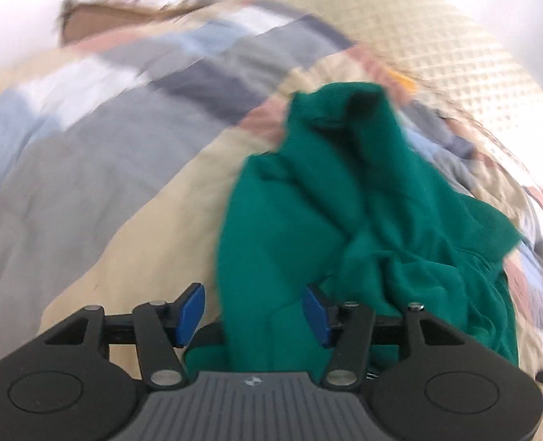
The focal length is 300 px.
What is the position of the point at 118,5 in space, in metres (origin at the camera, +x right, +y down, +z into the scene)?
(-0.555, -0.809, 0.788)

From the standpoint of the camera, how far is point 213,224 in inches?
12.32

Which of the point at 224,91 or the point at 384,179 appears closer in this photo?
the point at 384,179

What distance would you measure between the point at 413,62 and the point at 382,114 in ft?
3.144

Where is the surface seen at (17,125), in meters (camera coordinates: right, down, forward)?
(-0.317, -0.121, 0.260)

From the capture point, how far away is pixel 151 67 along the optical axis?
1.542ft

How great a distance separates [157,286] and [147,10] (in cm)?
104.6

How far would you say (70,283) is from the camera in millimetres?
196

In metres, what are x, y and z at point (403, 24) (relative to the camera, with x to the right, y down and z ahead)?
(0.546, -0.794, 0.935)

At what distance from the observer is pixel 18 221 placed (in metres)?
0.196

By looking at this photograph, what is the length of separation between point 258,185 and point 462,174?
76.3cm

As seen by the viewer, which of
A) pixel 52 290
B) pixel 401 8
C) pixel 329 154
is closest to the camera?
pixel 52 290

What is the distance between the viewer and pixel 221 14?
766 mm

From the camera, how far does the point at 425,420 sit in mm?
44

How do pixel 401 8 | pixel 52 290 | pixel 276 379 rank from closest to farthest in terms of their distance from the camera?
pixel 276 379
pixel 52 290
pixel 401 8

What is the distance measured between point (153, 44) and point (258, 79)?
0.831 feet

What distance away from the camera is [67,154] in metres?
0.273

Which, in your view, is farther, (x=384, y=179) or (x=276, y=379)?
(x=384, y=179)

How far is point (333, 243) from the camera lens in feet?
1.062

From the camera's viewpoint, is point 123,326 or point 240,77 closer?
point 123,326

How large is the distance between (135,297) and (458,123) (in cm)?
132.3

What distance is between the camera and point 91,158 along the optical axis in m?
0.288

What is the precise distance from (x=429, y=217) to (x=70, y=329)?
15.78 inches
